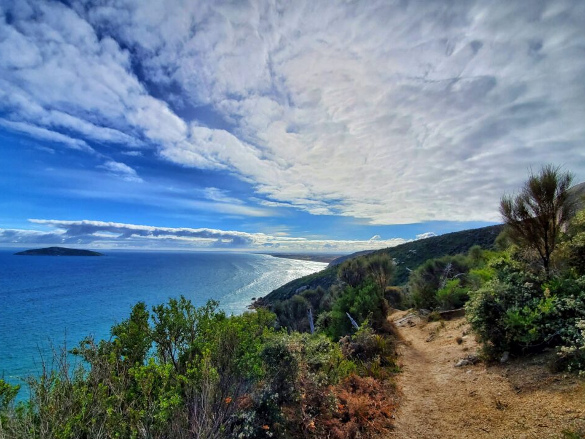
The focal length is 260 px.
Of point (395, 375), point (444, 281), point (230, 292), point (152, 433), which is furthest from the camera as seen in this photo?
point (230, 292)

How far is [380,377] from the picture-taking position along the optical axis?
761 centimetres

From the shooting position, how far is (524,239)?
8.87m

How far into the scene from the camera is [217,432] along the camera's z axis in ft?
14.3

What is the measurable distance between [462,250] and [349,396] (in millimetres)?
40081

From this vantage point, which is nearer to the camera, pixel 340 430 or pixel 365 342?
pixel 340 430

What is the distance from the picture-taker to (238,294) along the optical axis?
2265 inches

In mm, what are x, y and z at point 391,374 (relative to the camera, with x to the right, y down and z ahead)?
(3062, 4804, 8002)

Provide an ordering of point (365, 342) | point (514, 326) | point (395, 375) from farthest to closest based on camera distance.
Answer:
1. point (365, 342)
2. point (395, 375)
3. point (514, 326)

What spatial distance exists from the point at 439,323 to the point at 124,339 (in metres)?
13.1

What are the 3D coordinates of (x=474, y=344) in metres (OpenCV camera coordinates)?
(6.11, 4.20, 8.65)

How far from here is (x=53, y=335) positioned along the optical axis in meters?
25.4

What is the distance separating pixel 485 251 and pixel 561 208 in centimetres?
1225

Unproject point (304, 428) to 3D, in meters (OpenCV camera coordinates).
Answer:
(0.23, 3.99, 4.98)

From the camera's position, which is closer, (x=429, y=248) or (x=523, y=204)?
(x=523, y=204)

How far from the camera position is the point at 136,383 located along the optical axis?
4.91 meters

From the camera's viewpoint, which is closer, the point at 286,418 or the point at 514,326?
the point at 286,418

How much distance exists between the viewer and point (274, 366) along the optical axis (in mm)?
5353

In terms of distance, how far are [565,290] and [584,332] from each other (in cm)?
220

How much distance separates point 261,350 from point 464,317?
1156cm

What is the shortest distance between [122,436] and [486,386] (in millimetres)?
7330

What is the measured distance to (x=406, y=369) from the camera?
8357mm

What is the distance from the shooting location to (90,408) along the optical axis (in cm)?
407
